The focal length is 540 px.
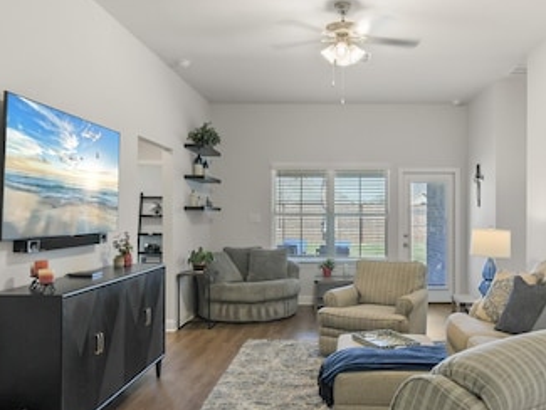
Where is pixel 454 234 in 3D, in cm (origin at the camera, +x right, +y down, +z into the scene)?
(263, 43, 751)

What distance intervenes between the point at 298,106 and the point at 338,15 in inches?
143

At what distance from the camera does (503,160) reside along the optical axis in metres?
6.16

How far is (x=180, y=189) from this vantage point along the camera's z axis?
20.8ft

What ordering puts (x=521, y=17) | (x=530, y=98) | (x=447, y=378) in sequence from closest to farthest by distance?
(x=447, y=378)
(x=521, y=17)
(x=530, y=98)

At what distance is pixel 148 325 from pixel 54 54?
199 cm

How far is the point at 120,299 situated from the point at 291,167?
14.6ft

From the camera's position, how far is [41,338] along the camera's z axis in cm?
289

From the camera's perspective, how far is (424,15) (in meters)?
4.12

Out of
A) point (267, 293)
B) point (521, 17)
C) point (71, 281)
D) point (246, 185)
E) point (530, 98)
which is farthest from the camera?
point (246, 185)

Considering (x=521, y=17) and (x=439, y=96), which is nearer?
(x=521, y=17)

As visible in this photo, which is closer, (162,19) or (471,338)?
(471,338)

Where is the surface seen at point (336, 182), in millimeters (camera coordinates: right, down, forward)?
(945, -324, 7746)

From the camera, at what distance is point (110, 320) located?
350cm

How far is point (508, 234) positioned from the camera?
4.84m

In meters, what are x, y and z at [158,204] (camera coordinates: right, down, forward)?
(-1.75, -0.01, 8.70)

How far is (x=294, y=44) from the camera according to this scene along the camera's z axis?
4.90 m

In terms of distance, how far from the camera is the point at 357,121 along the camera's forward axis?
302 inches

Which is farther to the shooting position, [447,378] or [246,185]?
[246,185]

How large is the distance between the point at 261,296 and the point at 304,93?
2664 mm

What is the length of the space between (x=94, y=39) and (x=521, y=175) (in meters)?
4.74

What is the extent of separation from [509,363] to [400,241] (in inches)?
261

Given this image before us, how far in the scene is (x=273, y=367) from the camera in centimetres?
460
